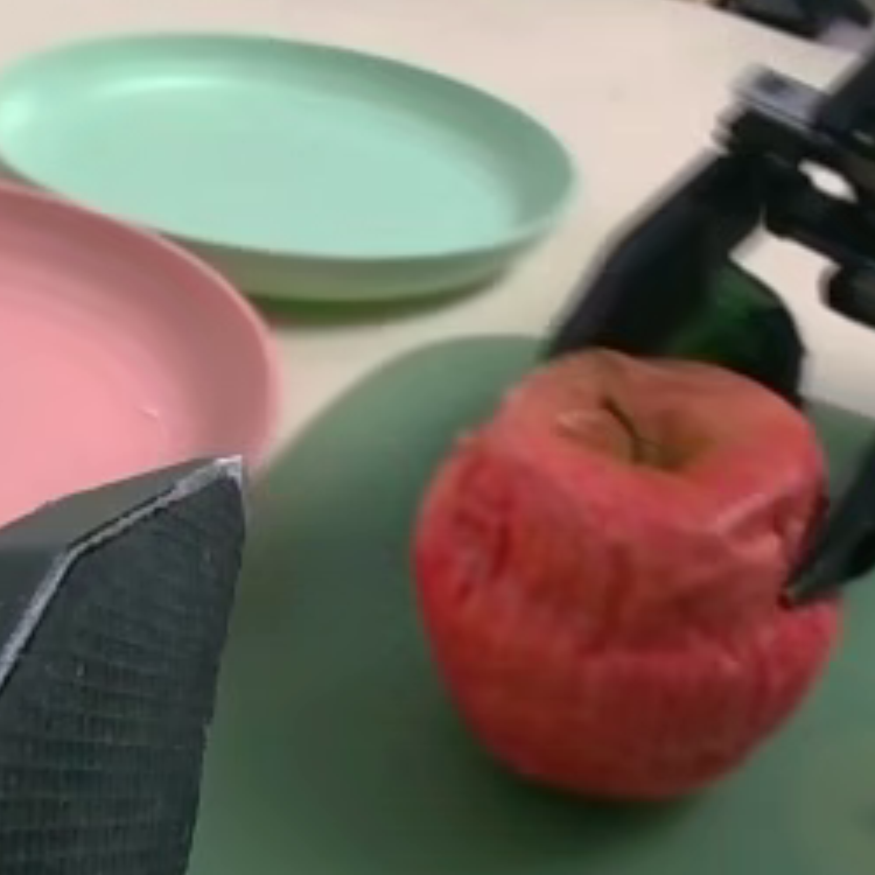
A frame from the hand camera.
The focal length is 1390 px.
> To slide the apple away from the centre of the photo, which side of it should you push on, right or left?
Left
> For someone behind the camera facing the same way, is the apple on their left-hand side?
No
